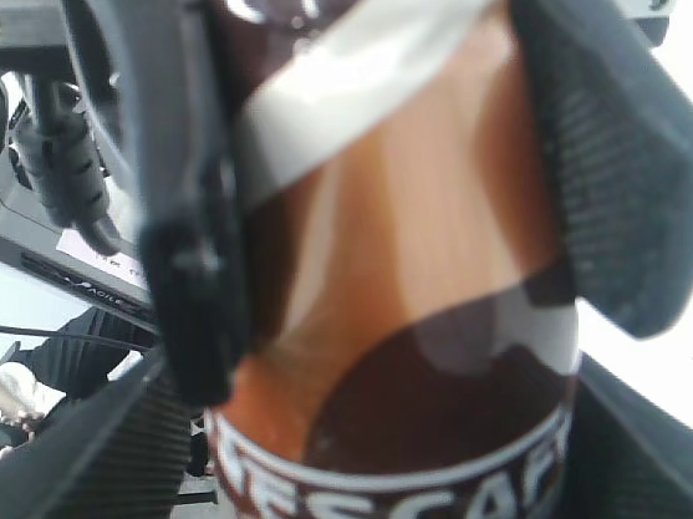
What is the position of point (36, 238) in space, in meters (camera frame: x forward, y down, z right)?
(0.429, -0.015, -0.213)

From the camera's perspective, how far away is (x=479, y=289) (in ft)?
0.245

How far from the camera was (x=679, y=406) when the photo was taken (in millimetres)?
407

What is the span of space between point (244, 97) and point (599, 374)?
2.82 inches

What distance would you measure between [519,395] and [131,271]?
1.417 ft

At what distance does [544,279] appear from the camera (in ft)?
0.260

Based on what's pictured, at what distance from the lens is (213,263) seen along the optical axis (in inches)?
2.53

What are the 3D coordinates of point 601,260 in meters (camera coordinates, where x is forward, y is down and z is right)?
(0.075, 0.000, 0.032)

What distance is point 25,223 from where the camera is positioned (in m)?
0.425

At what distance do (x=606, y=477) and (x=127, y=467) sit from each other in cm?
7.0

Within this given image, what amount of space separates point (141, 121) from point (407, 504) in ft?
0.188

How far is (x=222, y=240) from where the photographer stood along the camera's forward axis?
0.215ft

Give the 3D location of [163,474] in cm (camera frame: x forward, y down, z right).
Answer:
(10.7, 3.6, -3.1)

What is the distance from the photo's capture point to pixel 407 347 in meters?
0.074

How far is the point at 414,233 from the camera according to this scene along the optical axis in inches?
2.80

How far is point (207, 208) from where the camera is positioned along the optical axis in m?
0.063
